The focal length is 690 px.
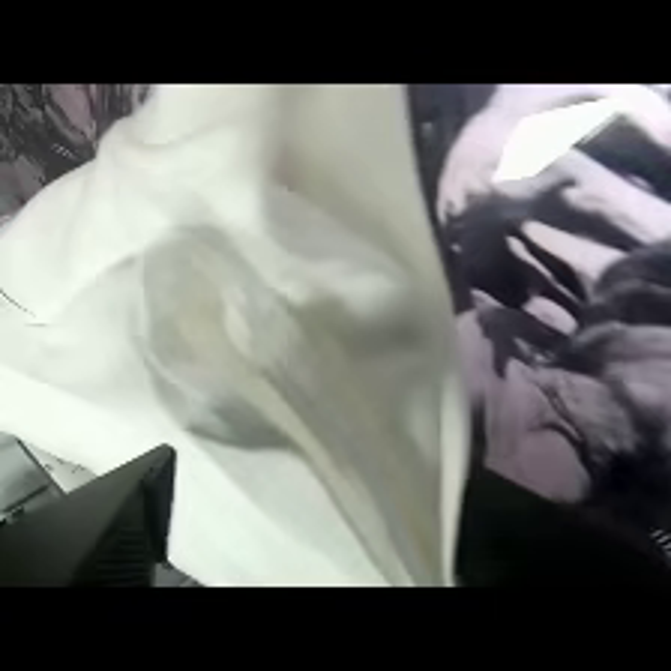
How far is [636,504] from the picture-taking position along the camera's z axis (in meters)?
0.152

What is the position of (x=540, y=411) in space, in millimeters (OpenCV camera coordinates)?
(57, 9, 159)

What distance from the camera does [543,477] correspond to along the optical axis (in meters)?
0.168

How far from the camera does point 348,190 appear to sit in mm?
159

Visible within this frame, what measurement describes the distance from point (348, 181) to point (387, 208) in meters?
0.012

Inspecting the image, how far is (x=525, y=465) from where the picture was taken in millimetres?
171

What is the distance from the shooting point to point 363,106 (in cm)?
14.8

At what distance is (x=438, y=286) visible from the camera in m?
0.158

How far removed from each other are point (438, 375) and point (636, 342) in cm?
4.7

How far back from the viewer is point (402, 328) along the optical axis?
16.6 centimetres

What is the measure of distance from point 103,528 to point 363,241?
0.291ft

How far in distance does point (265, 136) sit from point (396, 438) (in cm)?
8.4

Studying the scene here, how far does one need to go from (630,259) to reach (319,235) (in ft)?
0.236

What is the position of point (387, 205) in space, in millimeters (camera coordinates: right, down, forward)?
(21, -37, 154)

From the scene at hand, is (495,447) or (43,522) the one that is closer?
(43,522)

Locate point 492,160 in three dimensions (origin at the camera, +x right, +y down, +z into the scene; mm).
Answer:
(40, -42, 137)

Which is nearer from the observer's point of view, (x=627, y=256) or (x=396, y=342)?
(x=627, y=256)

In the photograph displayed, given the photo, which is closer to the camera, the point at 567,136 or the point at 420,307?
the point at 567,136

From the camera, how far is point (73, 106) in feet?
0.847

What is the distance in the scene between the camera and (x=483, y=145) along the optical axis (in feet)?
0.450
